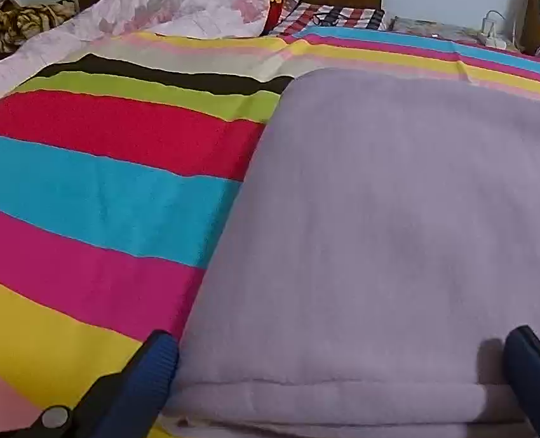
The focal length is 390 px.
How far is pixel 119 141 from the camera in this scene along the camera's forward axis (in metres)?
0.26

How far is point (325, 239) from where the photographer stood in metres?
0.14

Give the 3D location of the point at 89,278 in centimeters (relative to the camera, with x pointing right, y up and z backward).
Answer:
(-8.8, -2.8, -17.4)

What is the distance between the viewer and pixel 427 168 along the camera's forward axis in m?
0.16

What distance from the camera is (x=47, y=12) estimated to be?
1.50 meters

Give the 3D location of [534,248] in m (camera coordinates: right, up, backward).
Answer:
(0.100, -0.011, -0.125)

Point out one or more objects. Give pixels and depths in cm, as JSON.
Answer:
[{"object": "lilac fleece pants", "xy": [434, 239], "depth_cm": 13.1}, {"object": "bright striped sheet", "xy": [79, 201], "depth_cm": 21.6}]

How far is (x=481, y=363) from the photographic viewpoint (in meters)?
0.10

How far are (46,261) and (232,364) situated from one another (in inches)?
5.34

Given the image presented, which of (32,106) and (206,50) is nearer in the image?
(32,106)

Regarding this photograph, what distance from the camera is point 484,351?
9.9cm

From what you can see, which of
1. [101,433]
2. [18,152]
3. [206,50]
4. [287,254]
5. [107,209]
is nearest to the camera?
[101,433]

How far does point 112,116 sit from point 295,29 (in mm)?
1040

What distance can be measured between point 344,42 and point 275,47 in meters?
0.09

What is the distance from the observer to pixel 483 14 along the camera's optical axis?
130.1 cm

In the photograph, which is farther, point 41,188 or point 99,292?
point 41,188

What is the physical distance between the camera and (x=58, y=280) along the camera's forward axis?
0.575 feet

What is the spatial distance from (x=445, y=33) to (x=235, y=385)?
1507 millimetres
